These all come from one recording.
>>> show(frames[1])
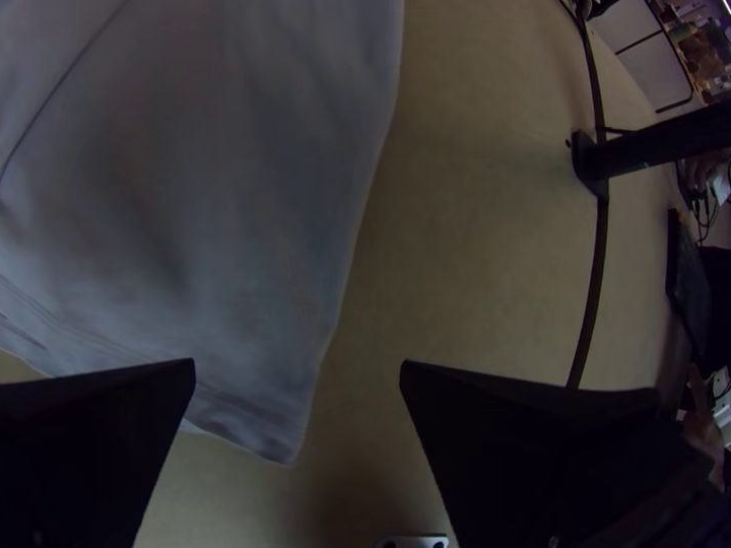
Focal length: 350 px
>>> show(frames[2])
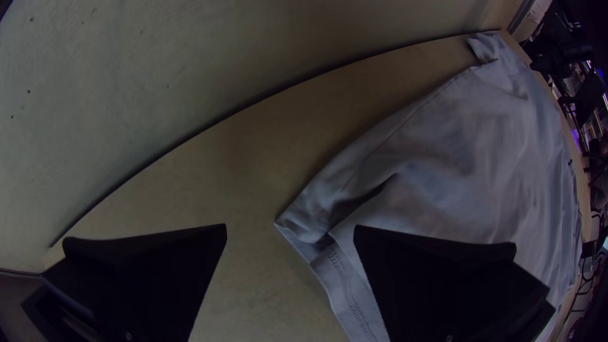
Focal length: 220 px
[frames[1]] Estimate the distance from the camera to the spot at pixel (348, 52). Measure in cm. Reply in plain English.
16.8cm, roughly.
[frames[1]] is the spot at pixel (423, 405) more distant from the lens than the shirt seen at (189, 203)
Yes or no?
no
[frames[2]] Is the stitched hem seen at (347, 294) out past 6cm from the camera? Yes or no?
yes
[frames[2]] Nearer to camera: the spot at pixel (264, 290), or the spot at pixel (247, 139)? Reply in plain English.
The nearer one is the spot at pixel (264, 290).
